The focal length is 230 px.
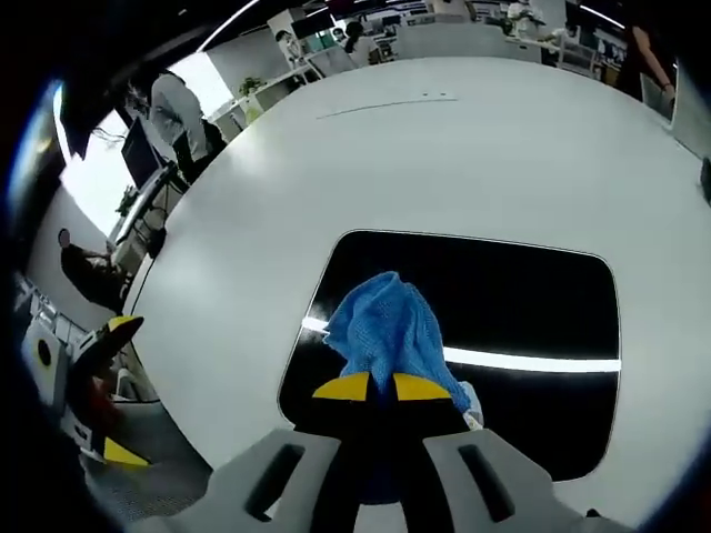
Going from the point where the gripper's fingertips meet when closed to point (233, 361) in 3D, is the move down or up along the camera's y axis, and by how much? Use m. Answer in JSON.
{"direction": "down", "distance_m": 0.030}

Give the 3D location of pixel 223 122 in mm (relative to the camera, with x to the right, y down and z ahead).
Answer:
(-2749, -2841, 3198)

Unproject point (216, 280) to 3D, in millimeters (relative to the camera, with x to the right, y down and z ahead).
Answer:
(-189, 13, 249)

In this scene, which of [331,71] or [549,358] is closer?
[549,358]

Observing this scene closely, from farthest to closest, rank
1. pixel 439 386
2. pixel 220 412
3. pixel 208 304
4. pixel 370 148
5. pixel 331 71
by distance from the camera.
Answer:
pixel 331 71 > pixel 370 148 > pixel 208 304 > pixel 220 412 > pixel 439 386

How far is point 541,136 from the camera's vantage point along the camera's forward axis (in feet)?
0.71

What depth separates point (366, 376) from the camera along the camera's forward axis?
97 mm

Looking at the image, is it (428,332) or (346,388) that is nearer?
(346,388)

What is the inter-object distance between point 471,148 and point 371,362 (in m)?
0.26

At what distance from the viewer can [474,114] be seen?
0.28m

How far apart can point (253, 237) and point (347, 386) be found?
23.7 cm

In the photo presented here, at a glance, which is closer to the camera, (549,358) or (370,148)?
(549,358)

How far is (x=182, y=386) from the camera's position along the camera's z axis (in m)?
0.18

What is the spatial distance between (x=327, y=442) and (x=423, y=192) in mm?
213

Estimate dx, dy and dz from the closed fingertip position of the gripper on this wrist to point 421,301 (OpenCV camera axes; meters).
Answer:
(0.020, -0.038, 0.002)

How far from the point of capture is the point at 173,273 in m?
0.31

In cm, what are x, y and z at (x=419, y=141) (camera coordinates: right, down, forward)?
(6.9, -16.9, 26.9)

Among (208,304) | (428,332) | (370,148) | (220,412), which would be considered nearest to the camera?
(428,332)

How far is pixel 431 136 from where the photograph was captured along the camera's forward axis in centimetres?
26.9

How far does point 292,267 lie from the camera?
21.5 cm

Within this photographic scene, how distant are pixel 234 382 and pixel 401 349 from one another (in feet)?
0.52

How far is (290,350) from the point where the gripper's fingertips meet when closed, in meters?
0.08

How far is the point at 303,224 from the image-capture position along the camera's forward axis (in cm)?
24.2

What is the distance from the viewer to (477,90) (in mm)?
339

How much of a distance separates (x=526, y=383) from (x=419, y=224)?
0.15m

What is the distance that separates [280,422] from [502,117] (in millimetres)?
465

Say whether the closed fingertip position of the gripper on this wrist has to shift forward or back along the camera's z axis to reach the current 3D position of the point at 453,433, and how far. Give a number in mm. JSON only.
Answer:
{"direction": "back", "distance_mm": 69}
